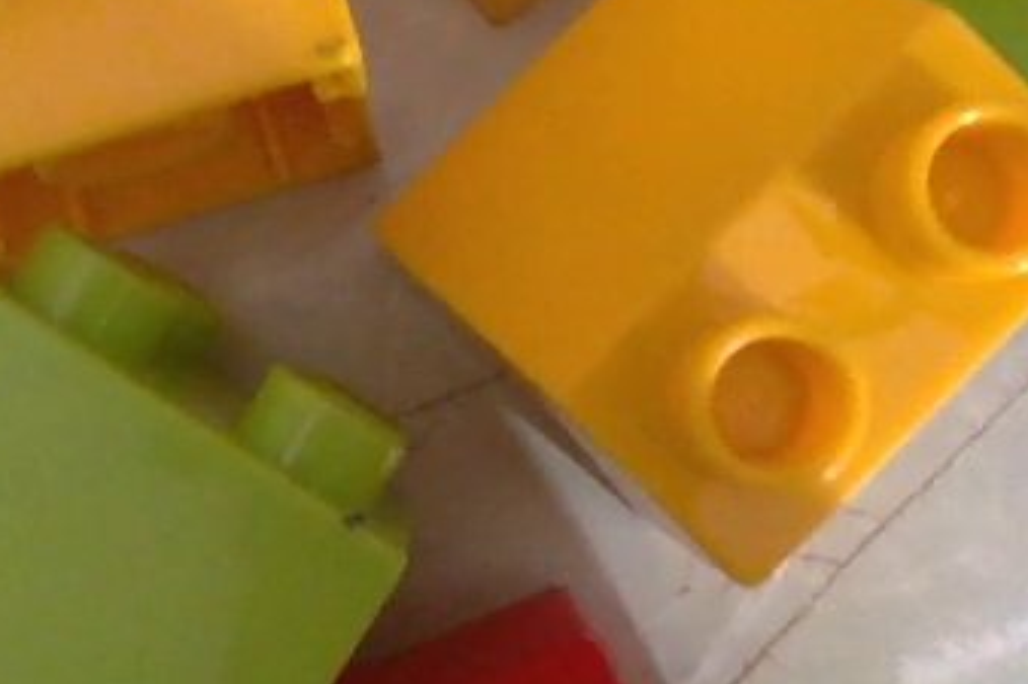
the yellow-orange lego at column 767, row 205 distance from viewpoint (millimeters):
65
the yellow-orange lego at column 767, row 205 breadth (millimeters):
31
